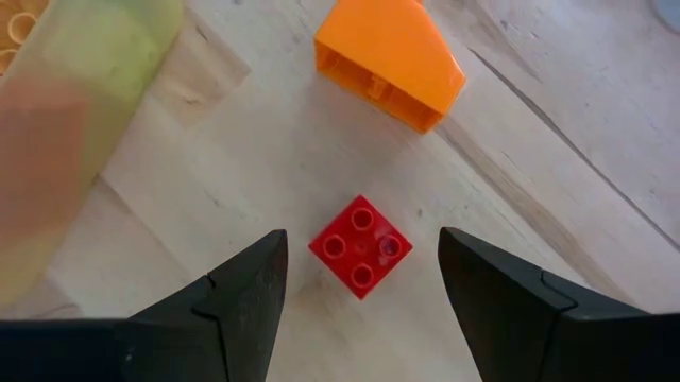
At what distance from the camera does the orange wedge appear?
Approximately 0.142 meters.
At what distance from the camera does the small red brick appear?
Approximately 0.144 meters.
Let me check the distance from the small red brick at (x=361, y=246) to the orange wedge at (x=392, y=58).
Approximately 0.078 meters.
